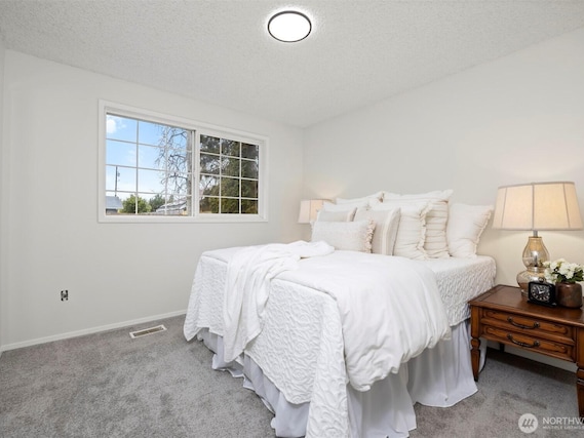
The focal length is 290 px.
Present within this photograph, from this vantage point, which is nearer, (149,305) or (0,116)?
(0,116)

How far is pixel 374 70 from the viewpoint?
268 cm

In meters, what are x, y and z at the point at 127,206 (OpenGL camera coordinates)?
(-1.72, 0.13, -3.01)

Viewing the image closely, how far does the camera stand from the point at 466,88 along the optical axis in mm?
2668

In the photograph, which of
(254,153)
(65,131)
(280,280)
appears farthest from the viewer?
(254,153)

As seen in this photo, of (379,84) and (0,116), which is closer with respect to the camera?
(0,116)

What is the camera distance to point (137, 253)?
2950 millimetres

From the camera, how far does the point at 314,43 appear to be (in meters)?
2.28

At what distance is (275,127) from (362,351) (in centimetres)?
346

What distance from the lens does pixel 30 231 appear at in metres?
2.41

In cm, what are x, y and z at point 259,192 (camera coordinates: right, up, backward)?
(-46, 37, -406)

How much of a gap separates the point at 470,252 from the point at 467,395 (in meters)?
1.06

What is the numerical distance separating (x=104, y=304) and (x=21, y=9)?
7.80 ft

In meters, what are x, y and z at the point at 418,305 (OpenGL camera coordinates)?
(0.63, -0.43, -1.47)

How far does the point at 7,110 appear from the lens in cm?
229

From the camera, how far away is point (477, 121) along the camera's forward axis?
2.60m

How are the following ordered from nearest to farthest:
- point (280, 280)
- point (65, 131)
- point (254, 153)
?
point (280, 280)
point (65, 131)
point (254, 153)

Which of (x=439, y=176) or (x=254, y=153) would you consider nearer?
(x=439, y=176)

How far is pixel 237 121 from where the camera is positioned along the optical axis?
370 centimetres

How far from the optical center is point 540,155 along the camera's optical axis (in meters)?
2.26

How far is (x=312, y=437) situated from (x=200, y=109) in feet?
10.8

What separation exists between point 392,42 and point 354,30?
35 cm

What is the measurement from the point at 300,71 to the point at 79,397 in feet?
9.69
